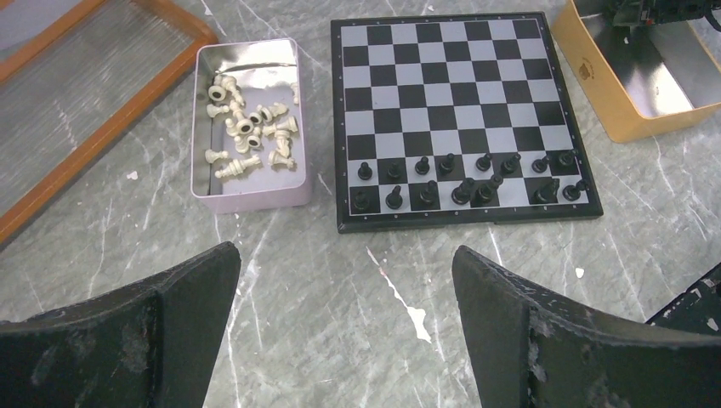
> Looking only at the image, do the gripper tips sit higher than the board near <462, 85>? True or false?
False.
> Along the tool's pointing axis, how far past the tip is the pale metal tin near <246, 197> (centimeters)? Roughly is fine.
16
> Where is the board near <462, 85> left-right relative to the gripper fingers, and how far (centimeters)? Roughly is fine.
right by 13
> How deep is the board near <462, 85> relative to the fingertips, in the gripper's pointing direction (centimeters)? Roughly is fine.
31
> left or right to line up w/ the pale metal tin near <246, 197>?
left
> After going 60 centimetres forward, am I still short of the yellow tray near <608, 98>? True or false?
False.
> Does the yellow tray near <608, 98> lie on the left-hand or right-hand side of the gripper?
right
